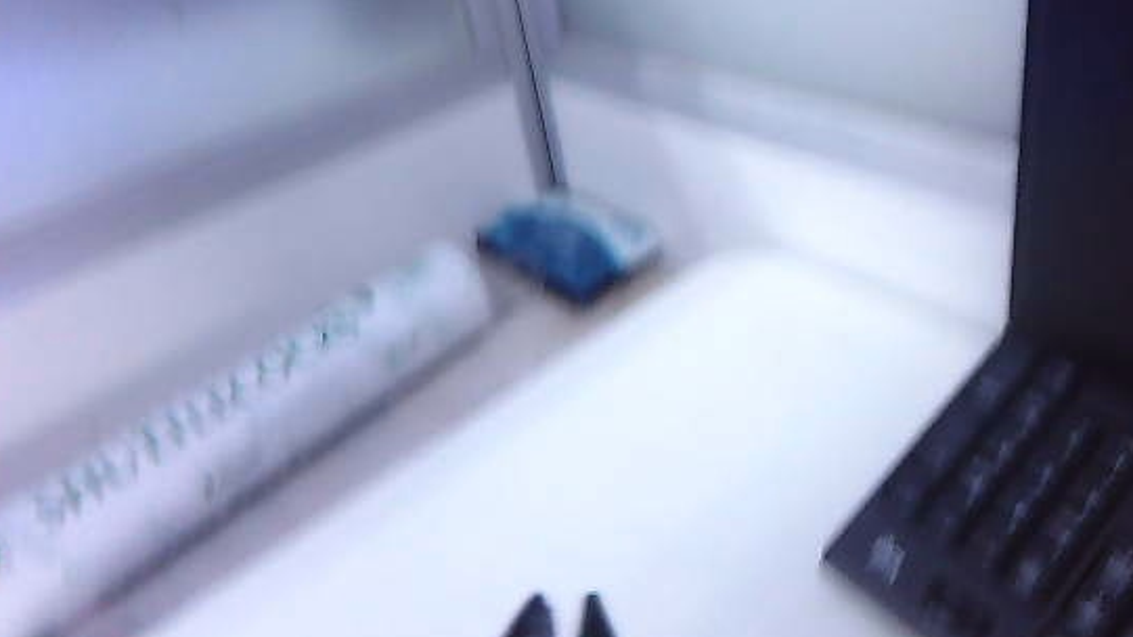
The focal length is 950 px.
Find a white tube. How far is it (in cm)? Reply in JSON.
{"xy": [68, 537], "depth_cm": 49.2}
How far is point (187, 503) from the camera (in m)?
0.533
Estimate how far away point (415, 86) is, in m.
0.709
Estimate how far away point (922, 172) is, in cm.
52.1
